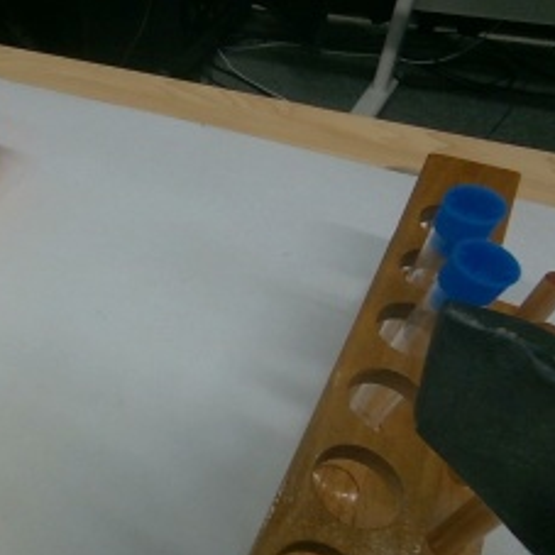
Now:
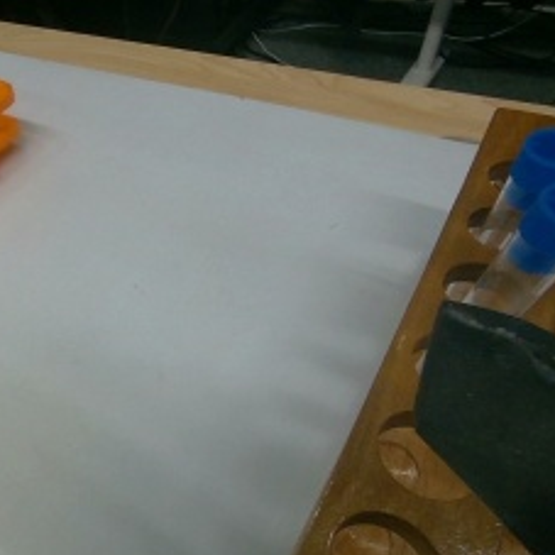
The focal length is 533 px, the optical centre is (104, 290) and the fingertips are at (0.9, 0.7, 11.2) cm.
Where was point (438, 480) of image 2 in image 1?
[377, 502]
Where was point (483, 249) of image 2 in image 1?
[412, 288]
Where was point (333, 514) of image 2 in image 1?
[270, 544]
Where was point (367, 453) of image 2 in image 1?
[304, 484]
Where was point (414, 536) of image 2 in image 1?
out of view
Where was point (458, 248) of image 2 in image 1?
[390, 288]
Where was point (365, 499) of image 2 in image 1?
[300, 529]
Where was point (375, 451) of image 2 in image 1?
[310, 482]
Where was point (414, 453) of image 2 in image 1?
[355, 476]
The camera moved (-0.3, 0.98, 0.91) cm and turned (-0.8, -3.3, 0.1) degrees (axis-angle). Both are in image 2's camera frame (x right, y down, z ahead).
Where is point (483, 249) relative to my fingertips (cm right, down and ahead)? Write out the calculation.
Match in image 1: (412, 288)
Lens distortion: small
With the camera's turn undone = (412, 288) rotated by (0.8, 3.3, -0.1) degrees = (454, 280)
Shift in y = 280 - 249 = 31 px
Pixels from centre = 280 - 290 = -10 px
Depth = (focal length * move down - pixels from centre * move ahead) / shift = (533 * 0.98 - (-10) * 0.91) / 31 = (522.34 - (-9.1)) / 31 = 531.44 / 31 = 17.1 cm
Right of the camera = (x - centre x) * depth / focal length = (483 - 104) * 17.1 / 533 = 12.2 cm
Down from the camera = (y - centre y) * depth / focal length = (249 - 290) * 17.1 / 533 = -1.3 cm
Offset = (right, down, depth) - fingertips = (12.2, -1.3, 17.1) - (0.9, 0.7, 11.2) = (11.3, -2.0, 5.9) cm
Between the fingers? no
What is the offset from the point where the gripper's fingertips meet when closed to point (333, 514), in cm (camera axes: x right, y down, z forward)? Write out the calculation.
Match in image 1: (270, 544)
Lens distortion: small
With the camera's turn undone = (270, 544) rotated by (0.8, 3.3, -0.1) degrees = (304, 540)
Shift in x = 304 - 333 = -29 px
Pixels from centre = 304 - 104 = 200 px
Depth = (focal length * move right - pixels from centre * move ahead) / shift = (533 * (-0.3) - 200 * 0.91) / (-29) = (-159.9 - 182) / (-29) = -341.9 / (-29) = 11.8 cm
Right of the camera = (x - centre x) * depth / focal length = (333 - 104) * 11.8 / 533 = 5.1 cm
Down from the camera = (y - centre y) * depth / focal length = (514 - 290) * 11.8 / 533 = 5.0 cm
Offset = (right, down, depth) - fingertips = (5.1, 5.0, 11.8) - (0.9, 0.7, 11.2) = (4.2, 4.3, 0.6) cm
Between the fingers? no
